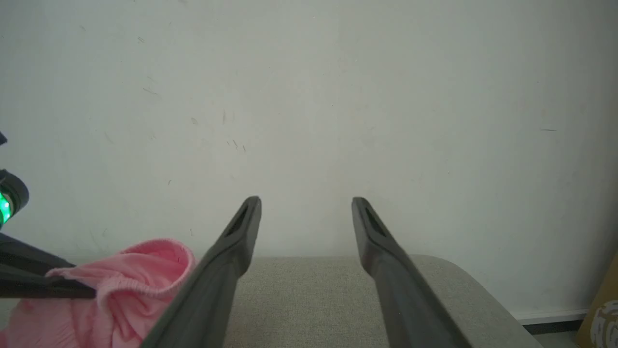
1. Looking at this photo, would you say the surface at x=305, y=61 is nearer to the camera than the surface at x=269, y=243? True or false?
true
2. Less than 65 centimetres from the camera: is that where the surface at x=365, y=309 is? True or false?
true
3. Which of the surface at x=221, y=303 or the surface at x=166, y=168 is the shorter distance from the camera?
the surface at x=221, y=303
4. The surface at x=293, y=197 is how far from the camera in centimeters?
53.5 centimetres
